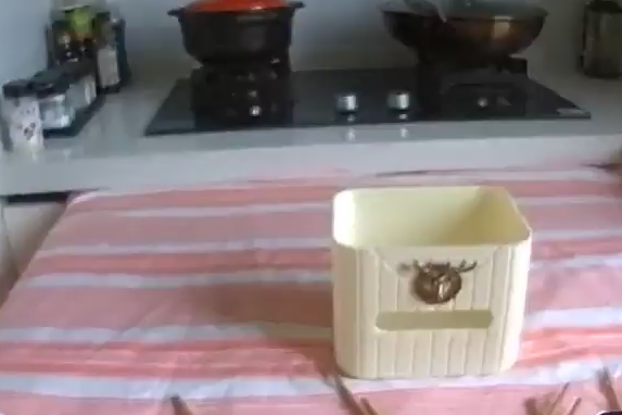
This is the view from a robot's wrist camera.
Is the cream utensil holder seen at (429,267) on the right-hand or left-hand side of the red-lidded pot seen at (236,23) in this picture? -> right
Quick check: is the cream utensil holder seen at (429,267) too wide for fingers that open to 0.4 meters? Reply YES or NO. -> NO
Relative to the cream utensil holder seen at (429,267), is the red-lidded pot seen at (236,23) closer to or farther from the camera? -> farther
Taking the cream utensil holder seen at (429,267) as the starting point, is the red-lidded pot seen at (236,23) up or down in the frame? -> up
